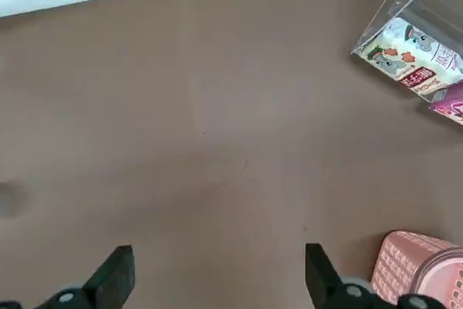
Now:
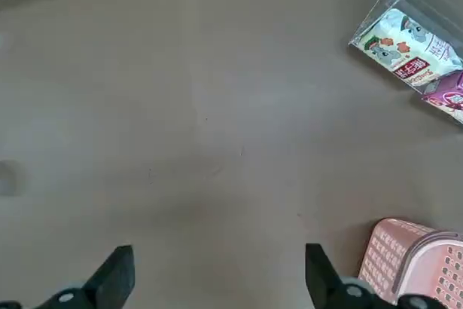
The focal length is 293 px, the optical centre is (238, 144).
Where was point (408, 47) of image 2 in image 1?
[413, 57]
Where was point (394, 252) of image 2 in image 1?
[404, 269]
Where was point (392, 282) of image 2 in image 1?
hidden
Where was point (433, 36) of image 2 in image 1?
[439, 45]
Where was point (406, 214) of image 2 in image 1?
[416, 226]
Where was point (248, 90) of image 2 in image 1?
[250, 103]
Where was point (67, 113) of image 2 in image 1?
[67, 132]
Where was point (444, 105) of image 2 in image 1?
[453, 114]
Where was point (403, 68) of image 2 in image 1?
[409, 77]
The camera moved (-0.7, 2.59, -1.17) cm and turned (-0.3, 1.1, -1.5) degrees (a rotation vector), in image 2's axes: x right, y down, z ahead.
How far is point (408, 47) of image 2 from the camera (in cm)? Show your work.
In image 1: (413, 57)
Lens distortion: small
With the camera's turn undone = (413, 57) rotated by (0.3, -1.1, 1.5) degrees = (408, 61)
Shift in y = 61 − 47 = 14 px
Pixels from centre = 61 − 144 = -83 px
Depth = (focal length × move down − pixels from centre × move ahead) ÷ shift = (293 × 2.59 − (-83) × (-1.17)) ÷ 14 = (758.87 − 97.11) ÷ 14 = 661.76 ÷ 14 = 47.3 cm
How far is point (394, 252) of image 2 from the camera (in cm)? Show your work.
In image 1: (404, 269)
Lens distortion: small
With the camera's turn undone = (404, 269) rotated by (0.3, -1.1, 1.5) degrees = (393, 270)
Shift in y = 270 − 252 = 18 px
Pixels from centre = 270 − 144 = 126 px
Depth = (focal length × move down − pixels from centre × move ahead) ÷ shift = (293 × 2.59 − 126 × (-1.17)) ÷ 18 = (758.87 − (-147.42)) ÷ 18 = 906.29 ÷ 18 = 50.3 cm
